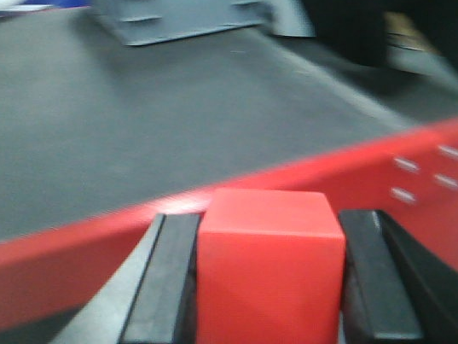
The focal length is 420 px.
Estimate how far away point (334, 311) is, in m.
0.097
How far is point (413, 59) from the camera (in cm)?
99.1
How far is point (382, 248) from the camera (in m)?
0.095
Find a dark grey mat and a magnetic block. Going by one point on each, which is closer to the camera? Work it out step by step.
Dark grey mat: at (163, 123), depth ≈ 76.6 cm
Magnetic block: at (272, 246), depth ≈ 9.3 cm
Comparison: 9.3 < 76.6
Answer: magnetic block
